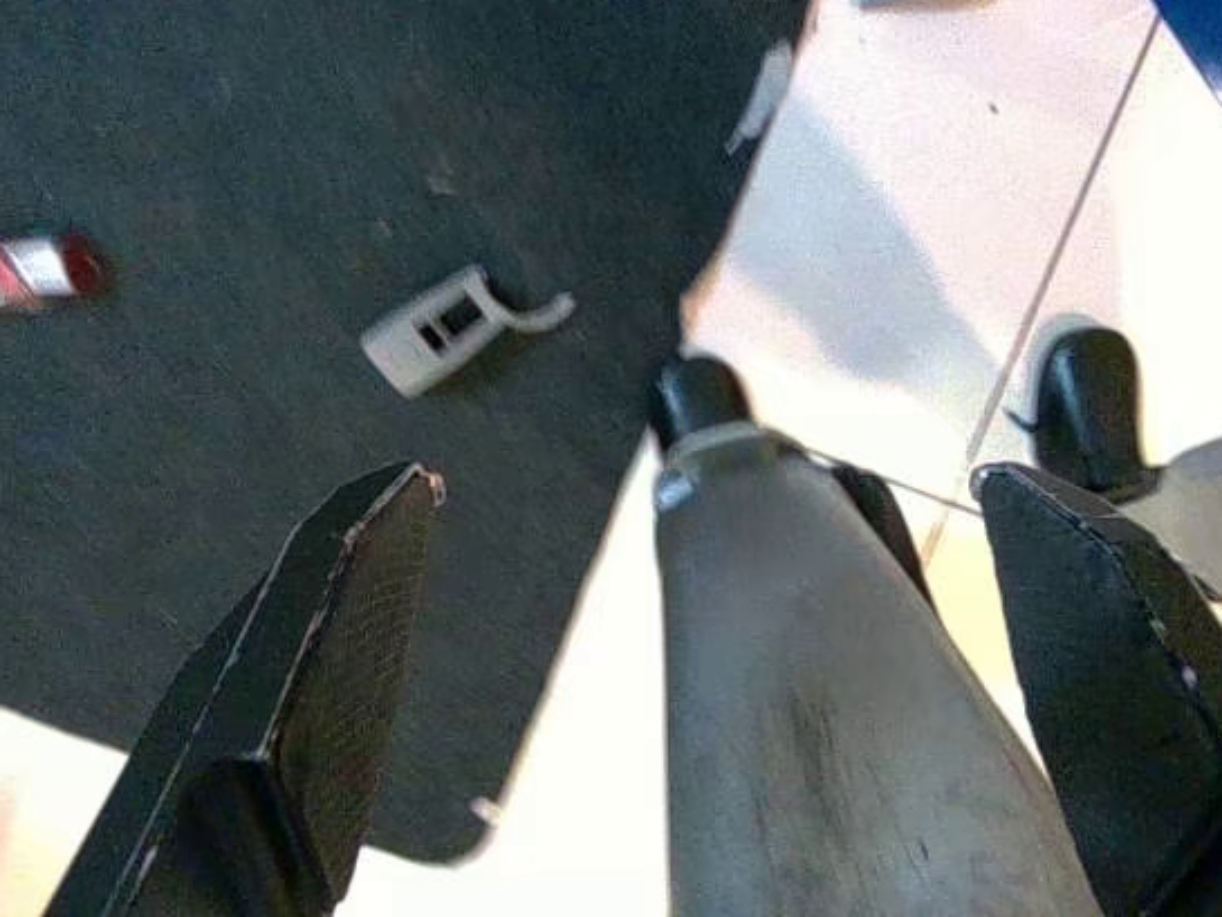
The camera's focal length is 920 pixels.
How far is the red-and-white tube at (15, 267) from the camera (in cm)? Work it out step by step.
Physical size: about 4.6 cm
Edge pixels: (15, 238), (15, 308)
Size in pixels = 308 - 238 = 70 px
Depth = focal length * physical size / size in pixels = 920 * 4.6 / 70 = 60.5 cm
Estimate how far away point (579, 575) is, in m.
0.654
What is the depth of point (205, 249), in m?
0.630
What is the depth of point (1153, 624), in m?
0.077
